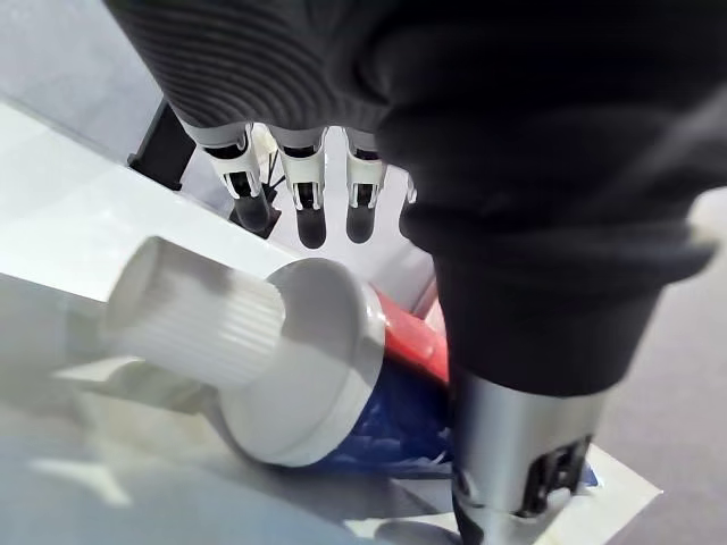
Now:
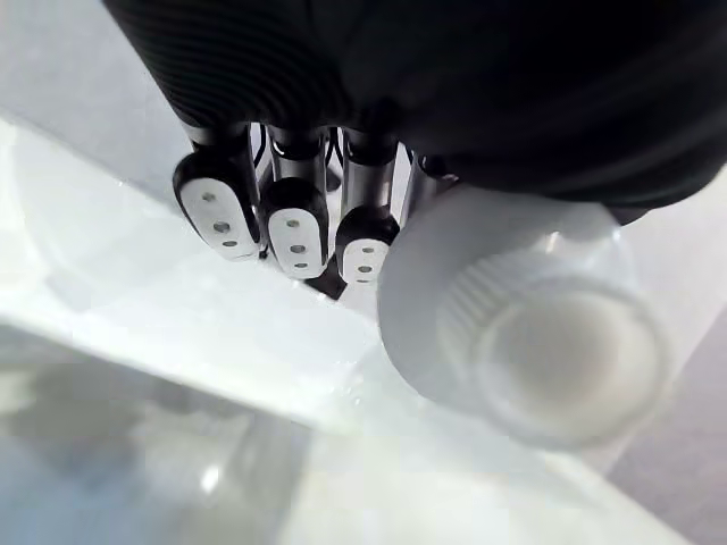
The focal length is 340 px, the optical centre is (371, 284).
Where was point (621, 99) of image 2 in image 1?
on the gripper
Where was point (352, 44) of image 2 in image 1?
on the gripper
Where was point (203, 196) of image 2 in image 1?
moved
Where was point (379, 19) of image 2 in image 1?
on the gripper
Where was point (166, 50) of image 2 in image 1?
on the gripper
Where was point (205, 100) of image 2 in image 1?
on the gripper
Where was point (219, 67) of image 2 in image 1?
on the gripper
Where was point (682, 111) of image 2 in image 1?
on the gripper
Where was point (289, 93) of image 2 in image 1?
on the gripper
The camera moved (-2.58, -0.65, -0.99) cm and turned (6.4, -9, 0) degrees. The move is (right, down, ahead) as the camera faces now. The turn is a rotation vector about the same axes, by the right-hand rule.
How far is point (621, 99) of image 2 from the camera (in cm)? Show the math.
Match in image 1: it moves with the camera, so can't triangulate
Depth by eye ≈ 4.8 cm
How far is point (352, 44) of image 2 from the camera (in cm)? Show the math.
Match in image 1: it moves with the camera, so can't triangulate
Depth by eye ≈ 5.1 cm
